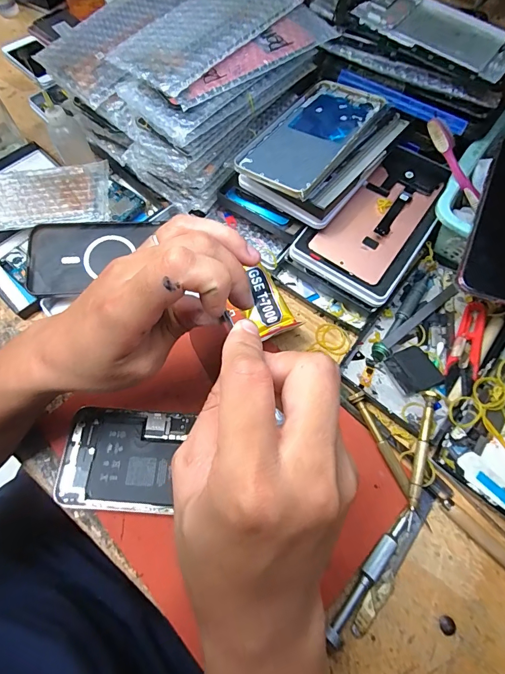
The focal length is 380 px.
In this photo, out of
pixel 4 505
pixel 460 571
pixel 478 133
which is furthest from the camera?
pixel 4 505

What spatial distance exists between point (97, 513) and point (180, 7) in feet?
1.461

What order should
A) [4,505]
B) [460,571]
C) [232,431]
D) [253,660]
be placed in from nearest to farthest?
[232,431]
[253,660]
[460,571]
[4,505]

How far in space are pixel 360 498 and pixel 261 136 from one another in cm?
32.8

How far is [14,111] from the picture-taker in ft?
1.557

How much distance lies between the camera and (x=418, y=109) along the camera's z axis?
0.369 m

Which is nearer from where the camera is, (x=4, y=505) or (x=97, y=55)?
(x=97, y=55)

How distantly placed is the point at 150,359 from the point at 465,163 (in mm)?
348

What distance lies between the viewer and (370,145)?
37.0cm

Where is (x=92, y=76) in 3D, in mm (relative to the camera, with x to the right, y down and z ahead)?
(-153, -250, 332)

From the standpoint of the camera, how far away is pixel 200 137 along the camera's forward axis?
0.317m

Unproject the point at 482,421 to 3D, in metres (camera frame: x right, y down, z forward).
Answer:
(0.191, 0.068, 0.338)

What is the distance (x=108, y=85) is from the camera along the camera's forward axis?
330 mm

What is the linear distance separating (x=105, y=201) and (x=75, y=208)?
1.31 inches

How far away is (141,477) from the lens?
31.2 cm

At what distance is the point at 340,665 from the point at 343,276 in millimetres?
287

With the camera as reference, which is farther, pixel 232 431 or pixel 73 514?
pixel 73 514

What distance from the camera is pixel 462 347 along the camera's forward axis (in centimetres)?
35.9

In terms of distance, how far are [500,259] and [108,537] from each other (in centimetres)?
49.4

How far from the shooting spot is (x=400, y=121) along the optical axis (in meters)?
0.385

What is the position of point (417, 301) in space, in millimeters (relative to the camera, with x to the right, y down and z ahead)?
(159, -37, 378)

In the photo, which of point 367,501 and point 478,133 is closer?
point 367,501

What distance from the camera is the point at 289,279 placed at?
39.4 centimetres
